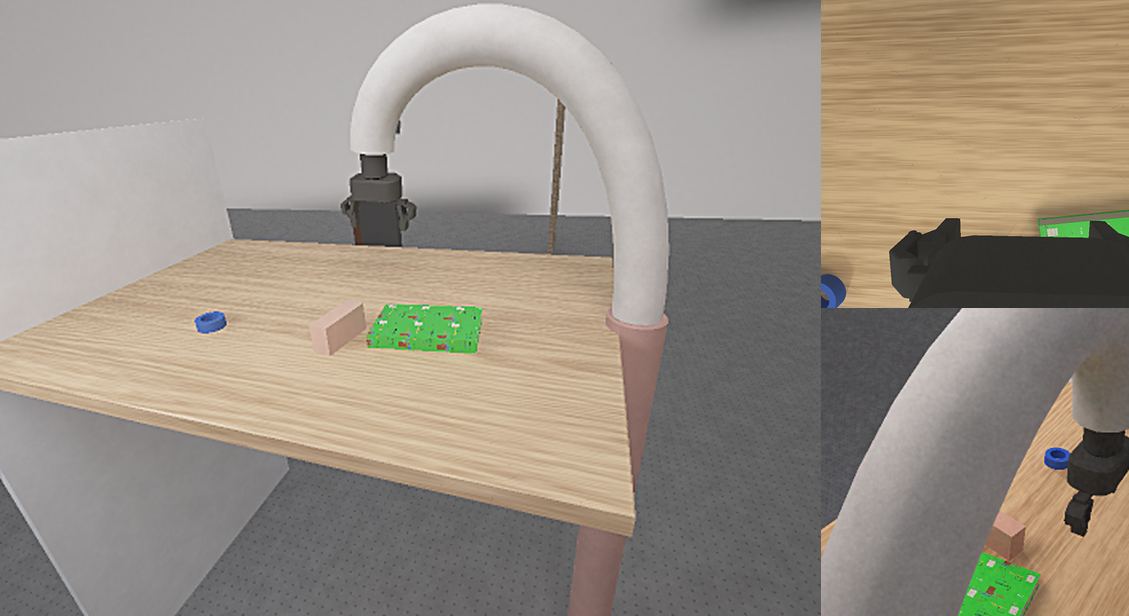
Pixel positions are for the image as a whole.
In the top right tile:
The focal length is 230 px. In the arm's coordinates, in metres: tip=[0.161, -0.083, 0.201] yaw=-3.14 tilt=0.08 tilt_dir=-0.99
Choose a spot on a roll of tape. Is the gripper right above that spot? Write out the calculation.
Roll of tape: pixel (829, 287)
Where the gripper would land: (1022, 182)
Offset right in the image ≈ -0.263 m
Offset up in the image ≈ -0.150 m
Image right, in the arm's axes = (cos(yaw), sin(yaw)) = (cos(-3.14), sin(-3.14)) = (-1.000, -0.002)
Image up, in the arm's axes = (-sin(yaw), cos(yaw)) = (0.002, -1.000)
Move = offset right · image right + offset up · image up = -0.263 · (-1.000, -0.002) + (-0.150) · (0.002, -1.000) = (0.263, 0.151) m
Goal = tip + move = (0.161, -0.083) + (0.263, 0.151) = (0.424, 0.068) m
Distance to move = √(0.263² + 0.151²) = 0.303 m
Lined up (within 0.02 m)? 0.303 ≥ 0.02, so no
